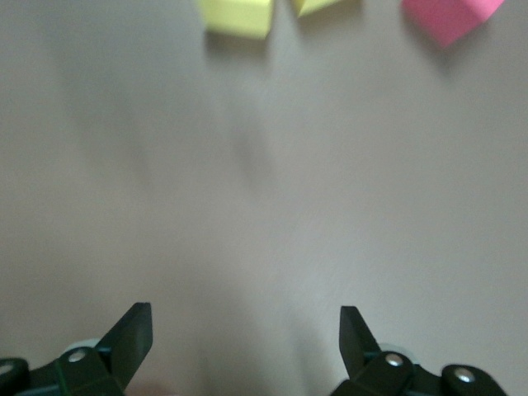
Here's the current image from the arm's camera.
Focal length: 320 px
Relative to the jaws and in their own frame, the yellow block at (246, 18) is 0.007 meters left, 0.205 meters up and 0.119 meters forward.
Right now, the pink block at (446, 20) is 0.292 meters from the gripper tips.
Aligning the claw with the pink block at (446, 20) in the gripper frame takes 0.164 meters right and 0.207 meters up.
